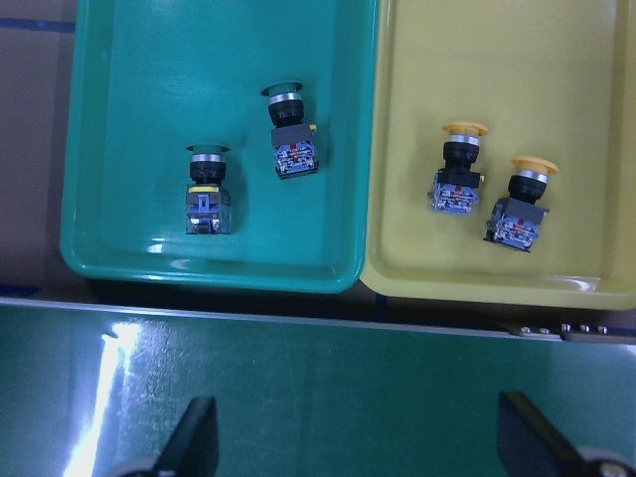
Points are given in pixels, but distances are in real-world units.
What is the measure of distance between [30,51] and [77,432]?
1.057 ft

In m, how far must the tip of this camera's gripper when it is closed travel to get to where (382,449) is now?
0.208

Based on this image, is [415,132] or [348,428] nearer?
[348,428]

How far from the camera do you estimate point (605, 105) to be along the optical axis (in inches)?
16.21

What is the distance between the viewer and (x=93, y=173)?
39.5 cm

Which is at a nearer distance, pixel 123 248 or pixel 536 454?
pixel 536 454

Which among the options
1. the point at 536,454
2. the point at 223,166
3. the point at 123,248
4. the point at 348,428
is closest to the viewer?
the point at 536,454

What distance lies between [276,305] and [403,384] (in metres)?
0.130

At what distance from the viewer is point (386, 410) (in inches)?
13.39

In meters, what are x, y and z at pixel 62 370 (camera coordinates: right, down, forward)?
(-0.188, 0.096, 0.335)

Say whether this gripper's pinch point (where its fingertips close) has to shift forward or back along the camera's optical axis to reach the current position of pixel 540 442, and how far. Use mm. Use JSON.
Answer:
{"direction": "back", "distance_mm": 45}

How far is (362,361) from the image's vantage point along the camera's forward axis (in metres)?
0.339

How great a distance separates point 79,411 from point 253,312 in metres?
0.150

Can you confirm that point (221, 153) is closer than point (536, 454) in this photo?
No

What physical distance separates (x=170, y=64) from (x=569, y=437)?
0.441 metres

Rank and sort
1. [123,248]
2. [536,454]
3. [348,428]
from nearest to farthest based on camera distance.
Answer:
[536,454] → [348,428] → [123,248]

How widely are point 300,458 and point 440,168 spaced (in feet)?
0.866

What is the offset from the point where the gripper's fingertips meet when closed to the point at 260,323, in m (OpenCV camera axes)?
(-0.055, 0.004, 0.178)

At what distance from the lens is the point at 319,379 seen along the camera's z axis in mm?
339

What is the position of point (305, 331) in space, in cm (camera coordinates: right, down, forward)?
(-1.1, 6.8, 33.8)

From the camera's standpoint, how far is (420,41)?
408 millimetres

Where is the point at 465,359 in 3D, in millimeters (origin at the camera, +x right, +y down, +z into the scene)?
(107, 89, 341)

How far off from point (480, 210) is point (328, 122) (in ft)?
0.510

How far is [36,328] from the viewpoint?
334 millimetres

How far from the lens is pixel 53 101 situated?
0.402 m

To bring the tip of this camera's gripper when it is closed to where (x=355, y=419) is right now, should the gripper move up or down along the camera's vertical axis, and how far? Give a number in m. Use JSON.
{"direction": "down", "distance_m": 0.076}

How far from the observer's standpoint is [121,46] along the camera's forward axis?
402mm
